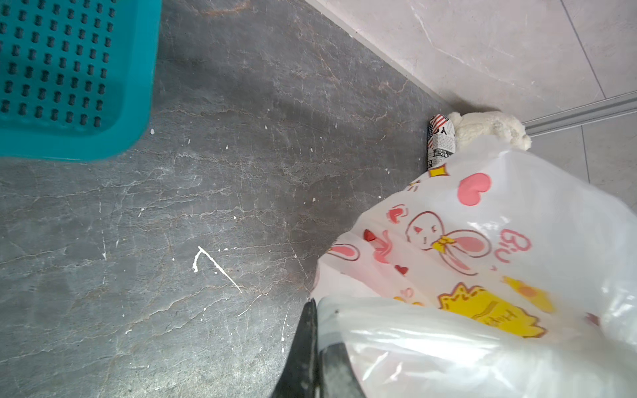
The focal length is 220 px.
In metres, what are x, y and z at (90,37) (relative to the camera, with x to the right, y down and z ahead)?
(-0.212, -0.134, 0.207)

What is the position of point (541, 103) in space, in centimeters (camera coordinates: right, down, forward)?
(57.2, -21.0, 56.8)

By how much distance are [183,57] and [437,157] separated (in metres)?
0.47

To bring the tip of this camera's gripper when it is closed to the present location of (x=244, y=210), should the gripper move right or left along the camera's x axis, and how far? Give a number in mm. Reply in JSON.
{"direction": "left", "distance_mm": 90}

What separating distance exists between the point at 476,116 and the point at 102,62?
2.057 feet

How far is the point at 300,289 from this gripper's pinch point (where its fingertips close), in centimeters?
21.9

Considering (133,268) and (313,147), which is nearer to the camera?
(133,268)

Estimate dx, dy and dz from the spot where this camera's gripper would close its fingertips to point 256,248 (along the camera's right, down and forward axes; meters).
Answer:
(-0.076, 0.016, 0.180)

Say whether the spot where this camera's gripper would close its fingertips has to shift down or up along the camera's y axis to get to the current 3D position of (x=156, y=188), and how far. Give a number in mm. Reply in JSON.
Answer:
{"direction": "up", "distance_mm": 53}

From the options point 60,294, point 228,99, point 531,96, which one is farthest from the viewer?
point 531,96

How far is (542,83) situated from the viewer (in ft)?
1.66

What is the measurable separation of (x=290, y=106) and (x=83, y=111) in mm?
216

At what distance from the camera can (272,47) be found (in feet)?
1.04

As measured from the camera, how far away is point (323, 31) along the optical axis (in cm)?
37.1

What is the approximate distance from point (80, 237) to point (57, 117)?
99 millimetres

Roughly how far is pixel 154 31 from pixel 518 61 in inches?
24.82

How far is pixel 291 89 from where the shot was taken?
1.070ft

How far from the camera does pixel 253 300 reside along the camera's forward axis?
0.27 metres

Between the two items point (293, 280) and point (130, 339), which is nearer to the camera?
point (130, 339)

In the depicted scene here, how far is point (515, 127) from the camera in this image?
21.16 inches

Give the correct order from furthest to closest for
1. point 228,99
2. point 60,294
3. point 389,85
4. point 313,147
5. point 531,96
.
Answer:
point 531,96
point 389,85
point 313,147
point 228,99
point 60,294

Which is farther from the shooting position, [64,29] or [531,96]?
[531,96]

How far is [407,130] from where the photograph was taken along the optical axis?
1.541 feet

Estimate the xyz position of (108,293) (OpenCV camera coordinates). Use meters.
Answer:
(-0.189, 0.087, 0.201)

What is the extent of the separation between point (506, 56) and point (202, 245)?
2.081 feet

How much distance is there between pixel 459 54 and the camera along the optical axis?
0.46 m

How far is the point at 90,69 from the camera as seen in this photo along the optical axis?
0.681 ft
